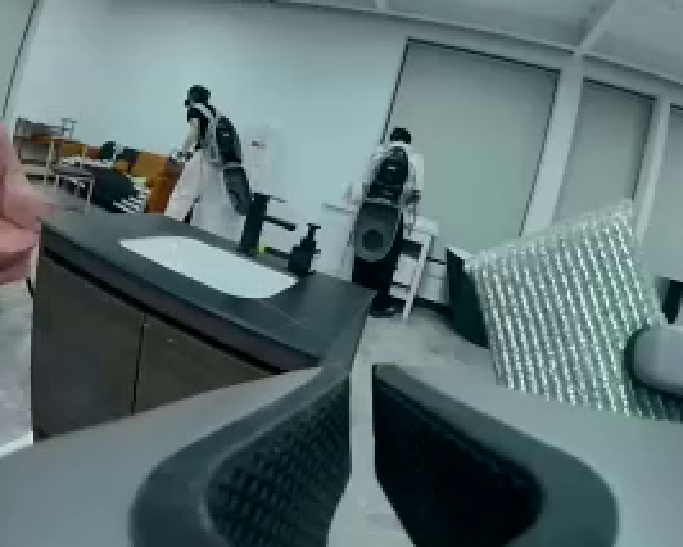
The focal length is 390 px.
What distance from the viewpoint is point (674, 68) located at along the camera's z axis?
244.6cm

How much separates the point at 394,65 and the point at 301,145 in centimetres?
121.9

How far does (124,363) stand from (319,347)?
18.01 inches

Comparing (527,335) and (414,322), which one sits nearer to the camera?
(527,335)

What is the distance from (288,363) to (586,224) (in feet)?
1.892

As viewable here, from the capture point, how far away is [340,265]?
3.272m

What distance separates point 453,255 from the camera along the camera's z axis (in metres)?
3.036

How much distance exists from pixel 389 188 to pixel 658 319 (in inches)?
102.75

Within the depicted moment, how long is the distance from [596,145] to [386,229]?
89.11 inches

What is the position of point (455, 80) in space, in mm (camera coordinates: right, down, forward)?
(1110, -1815, 3289)

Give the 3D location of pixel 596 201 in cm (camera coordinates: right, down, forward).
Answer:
(237.4, -57.3, 315.2)

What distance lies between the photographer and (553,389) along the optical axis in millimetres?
161

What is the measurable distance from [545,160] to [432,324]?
1796 mm

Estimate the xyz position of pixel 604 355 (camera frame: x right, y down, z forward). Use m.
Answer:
(0.112, 0.040, 0.152)

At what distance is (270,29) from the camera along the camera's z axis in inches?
138.62

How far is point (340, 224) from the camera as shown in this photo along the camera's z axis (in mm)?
3206

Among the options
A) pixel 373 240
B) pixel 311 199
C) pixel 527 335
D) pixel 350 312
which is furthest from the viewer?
pixel 311 199

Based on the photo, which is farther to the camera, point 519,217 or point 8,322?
point 519,217

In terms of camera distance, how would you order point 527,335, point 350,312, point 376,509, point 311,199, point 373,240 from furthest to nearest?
point 311,199 > point 373,240 > point 376,509 > point 350,312 > point 527,335

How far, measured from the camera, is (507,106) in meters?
3.218

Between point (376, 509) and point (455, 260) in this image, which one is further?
point (455, 260)

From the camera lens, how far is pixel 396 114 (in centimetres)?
349.0

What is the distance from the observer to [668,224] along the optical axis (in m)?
3.018
